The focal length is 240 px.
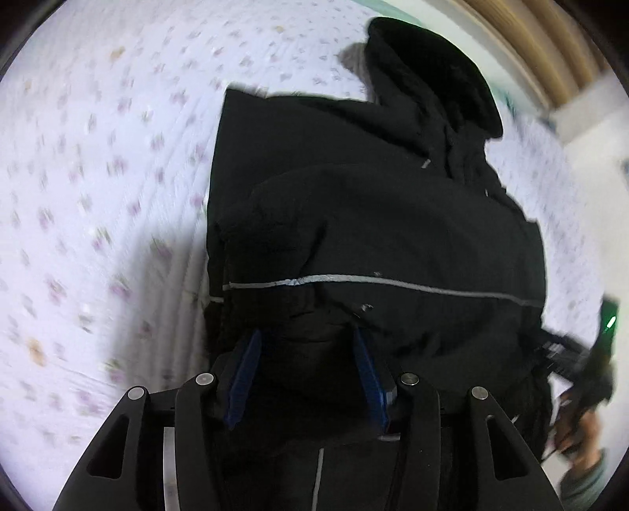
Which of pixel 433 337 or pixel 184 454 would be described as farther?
pixel 433 337

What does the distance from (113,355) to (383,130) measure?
269mm

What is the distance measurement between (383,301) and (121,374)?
0.159 metres

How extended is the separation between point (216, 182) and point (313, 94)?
144 millimetres

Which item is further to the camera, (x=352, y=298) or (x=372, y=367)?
(x=352, y=298)

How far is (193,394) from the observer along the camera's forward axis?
0.208 feet

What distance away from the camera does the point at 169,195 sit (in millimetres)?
133

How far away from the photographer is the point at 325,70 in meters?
0.224

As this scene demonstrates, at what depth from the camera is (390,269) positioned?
13.1cm

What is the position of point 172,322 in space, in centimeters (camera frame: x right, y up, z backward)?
(-7.9, -3.3, -12.0)

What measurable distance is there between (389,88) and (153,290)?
1.018ft

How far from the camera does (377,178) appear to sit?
0.134 meters

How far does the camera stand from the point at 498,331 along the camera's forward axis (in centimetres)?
15.5

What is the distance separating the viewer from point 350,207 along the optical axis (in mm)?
129

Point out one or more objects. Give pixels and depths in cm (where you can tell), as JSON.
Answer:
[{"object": "wooden slatted headboard", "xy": [550, 51]}, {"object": "grey-green cuff", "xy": [584, 483]}, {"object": "black hooded jacket", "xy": [393, 220], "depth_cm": 13.6}]

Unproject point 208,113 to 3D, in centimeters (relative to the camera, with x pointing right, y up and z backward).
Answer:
(-8.3, 12.3, -15.6)

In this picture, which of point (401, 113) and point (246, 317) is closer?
point (246, 317)

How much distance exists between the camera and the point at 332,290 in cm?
11.9
